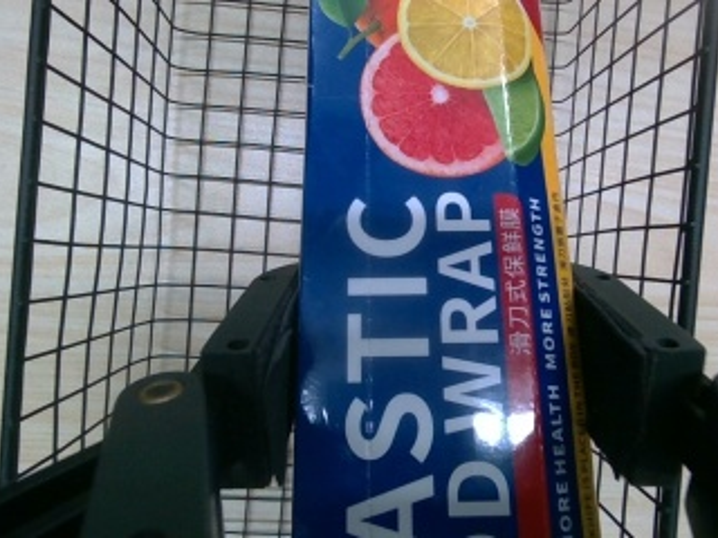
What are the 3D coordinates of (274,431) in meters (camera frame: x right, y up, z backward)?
(-0.012, -0.024, -0.072)

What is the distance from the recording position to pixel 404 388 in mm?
72

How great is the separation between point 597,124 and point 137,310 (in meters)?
0.19

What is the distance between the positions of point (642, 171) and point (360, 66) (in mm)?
152

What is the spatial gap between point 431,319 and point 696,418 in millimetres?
38

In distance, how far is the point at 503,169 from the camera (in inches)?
3.14

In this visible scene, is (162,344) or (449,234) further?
(162,344)

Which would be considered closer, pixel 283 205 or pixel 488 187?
pixel 488 187

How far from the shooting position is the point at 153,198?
17.9 centimetres

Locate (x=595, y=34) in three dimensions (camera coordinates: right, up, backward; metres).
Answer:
(0.089, 0.088, -0.176)

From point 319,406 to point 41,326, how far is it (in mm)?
152

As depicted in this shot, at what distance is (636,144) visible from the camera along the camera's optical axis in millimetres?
187

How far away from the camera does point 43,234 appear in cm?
17.8

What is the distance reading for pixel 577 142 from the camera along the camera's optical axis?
185mm

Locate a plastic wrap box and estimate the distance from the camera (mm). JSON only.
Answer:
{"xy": [429, 279], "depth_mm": 76}

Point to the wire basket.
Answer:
(88, 225)

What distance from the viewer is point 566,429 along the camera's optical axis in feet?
0.23

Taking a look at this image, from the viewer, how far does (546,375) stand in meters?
0.07
